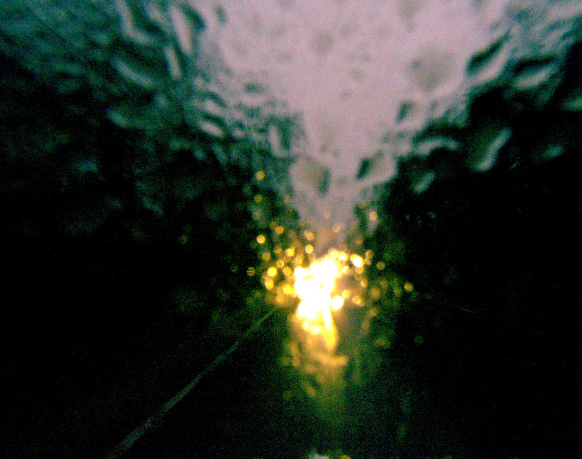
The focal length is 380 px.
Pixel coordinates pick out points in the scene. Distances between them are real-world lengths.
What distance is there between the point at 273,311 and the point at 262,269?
4258cm

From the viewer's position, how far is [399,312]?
1250cm

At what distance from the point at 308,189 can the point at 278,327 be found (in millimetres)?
27875

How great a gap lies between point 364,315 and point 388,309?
1890 mm

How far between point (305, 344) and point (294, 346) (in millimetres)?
439

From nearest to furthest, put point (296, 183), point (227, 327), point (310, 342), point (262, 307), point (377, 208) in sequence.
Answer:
point (310, 342) → point (227, 327) → point (262, 307) → point (296, 183) → point (377, 208)

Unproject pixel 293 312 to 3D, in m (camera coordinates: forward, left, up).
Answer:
(13.48, -0.07, -2.99)

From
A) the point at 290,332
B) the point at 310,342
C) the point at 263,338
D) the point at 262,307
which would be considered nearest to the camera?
the point at 310,342

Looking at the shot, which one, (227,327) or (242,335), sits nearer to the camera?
(242,335)

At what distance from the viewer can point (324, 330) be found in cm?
912

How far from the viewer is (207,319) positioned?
9321mm

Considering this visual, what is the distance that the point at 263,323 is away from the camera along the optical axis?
11.1 metres

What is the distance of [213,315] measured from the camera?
9494 millimetres

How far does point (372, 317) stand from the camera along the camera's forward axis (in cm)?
1137

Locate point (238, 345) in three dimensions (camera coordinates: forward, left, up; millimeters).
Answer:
(8096, 1141, -2497)

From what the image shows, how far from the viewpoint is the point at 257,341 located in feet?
27.7

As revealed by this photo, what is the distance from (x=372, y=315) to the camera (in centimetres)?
1154

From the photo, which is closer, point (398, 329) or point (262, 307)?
point (398, 329)

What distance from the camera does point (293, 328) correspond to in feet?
32.7

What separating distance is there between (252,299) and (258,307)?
696 cm

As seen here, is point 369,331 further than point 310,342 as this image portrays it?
Yes

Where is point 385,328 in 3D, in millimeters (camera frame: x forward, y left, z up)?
(9323, -2426, -2524)

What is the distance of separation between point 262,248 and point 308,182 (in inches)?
780
